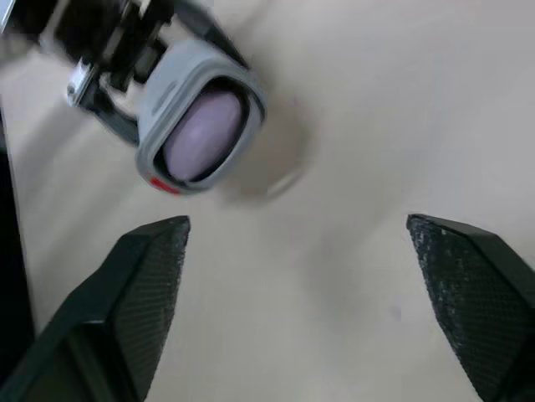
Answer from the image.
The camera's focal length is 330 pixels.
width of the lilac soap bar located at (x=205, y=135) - 2.5 cm
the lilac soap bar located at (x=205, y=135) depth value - 14.6 cm
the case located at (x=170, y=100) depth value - 14.2 cm
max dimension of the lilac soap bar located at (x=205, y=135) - 4.7 cm
